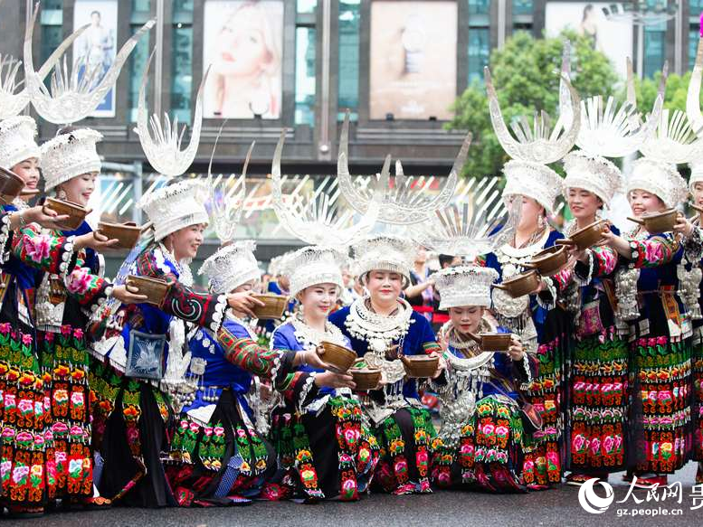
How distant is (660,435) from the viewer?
23.0ft

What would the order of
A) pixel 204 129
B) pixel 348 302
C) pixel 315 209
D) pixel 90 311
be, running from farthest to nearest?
pixel 204 129 → pixel 348 302 → pixel 315 209 → pixel 90 311

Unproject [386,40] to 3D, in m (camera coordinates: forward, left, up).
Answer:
(33.99, -1.00, 6.31)

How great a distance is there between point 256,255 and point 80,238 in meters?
24.7

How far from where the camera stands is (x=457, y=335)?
23.3ft

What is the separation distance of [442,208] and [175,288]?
2.09m

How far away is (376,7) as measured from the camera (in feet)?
111

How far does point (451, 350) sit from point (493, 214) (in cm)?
90

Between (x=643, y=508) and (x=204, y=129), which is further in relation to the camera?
(x=204, y=129)

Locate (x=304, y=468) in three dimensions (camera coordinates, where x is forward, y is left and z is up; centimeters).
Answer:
(653, 25, -111)

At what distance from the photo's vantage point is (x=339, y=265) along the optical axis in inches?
276

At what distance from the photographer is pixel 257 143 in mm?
32594

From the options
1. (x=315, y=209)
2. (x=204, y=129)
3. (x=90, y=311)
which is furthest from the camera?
(x=204, y=129)

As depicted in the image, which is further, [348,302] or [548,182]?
[348,302]

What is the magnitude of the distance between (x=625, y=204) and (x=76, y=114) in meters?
6.21

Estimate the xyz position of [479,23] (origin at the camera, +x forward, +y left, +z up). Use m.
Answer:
(33.80, -3.61, 6.74)

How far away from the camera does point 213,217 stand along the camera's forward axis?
7.55m

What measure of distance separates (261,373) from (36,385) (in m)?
1.08

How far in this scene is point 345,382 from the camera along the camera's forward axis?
20.0 ft

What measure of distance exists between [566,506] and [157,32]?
89.2 ft

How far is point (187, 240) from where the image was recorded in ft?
20.7

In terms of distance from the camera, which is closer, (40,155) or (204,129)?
(40,155)

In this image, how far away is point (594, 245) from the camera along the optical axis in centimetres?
650
